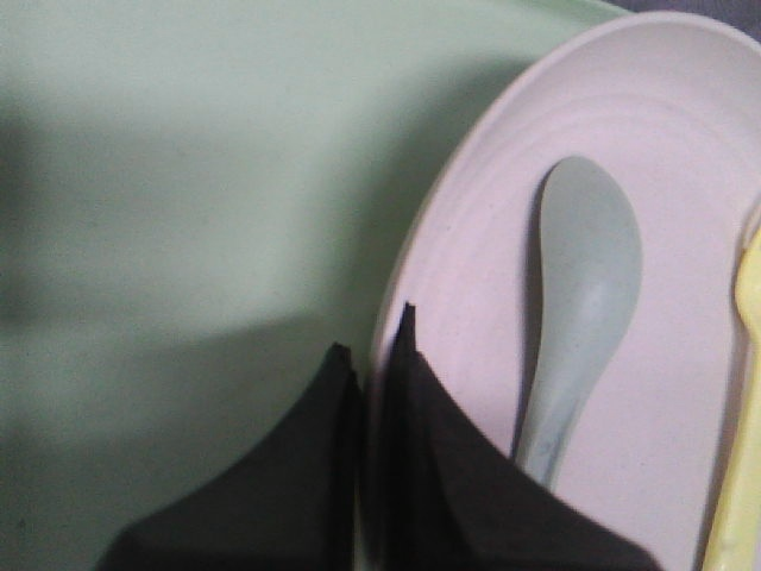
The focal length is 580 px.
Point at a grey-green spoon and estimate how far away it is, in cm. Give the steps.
Position in the image: (583, 287)
Edge pixels: (570, 437), (598, 165)
Apparent span = √((598 - 570)² + (437 - 165)²) = 273 px
Real span ≈ 8.6 cm
Depth = focal length × real span / apparent span = 580 × 8.6 / 273 = 18.3 cm
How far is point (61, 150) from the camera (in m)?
0.126
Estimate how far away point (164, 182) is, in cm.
13.7
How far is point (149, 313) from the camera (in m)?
0.129
